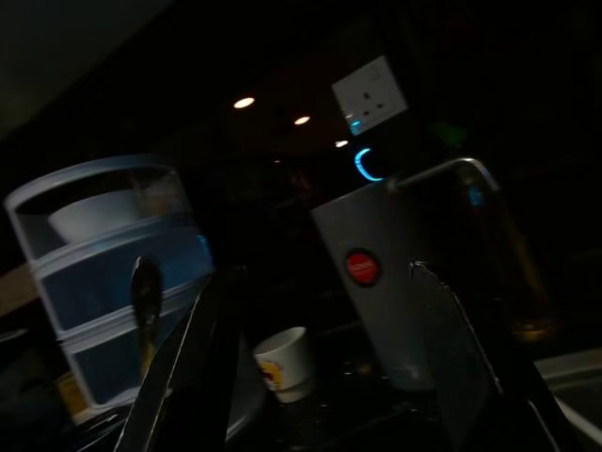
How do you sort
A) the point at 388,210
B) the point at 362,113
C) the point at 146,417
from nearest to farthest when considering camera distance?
the point at 146,417 < the point at 388,210 < the point at 362,113

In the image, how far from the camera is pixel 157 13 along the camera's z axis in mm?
623

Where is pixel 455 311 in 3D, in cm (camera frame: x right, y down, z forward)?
(3.3, 2.0, 8.1)

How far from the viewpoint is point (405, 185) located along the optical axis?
43.4 cm

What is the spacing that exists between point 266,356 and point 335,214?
0.771 feet

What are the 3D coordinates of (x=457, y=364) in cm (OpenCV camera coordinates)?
(3.3, 3.1, 7.9)

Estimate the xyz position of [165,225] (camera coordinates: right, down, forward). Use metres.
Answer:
(-0.202, 0.013, 0.568)

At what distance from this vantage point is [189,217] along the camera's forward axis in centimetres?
62.5

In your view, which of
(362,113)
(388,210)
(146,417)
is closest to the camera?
(146,417)

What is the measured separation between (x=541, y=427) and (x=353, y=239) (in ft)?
1.248

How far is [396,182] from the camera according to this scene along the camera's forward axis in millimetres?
430

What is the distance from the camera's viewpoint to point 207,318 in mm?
78

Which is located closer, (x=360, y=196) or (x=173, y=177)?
(x=360, y=196)

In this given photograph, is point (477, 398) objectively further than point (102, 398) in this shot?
No

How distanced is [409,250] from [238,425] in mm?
320

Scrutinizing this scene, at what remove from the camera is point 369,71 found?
0.579 m

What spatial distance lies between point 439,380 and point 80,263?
536 mm

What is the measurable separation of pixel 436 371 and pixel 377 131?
52.6 cm

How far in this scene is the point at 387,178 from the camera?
0.430 meters

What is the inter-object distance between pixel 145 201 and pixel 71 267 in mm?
131

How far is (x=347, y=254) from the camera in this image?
0.447 meters

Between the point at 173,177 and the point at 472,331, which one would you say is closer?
the point at 472,331

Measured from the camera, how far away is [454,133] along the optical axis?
0.482 m
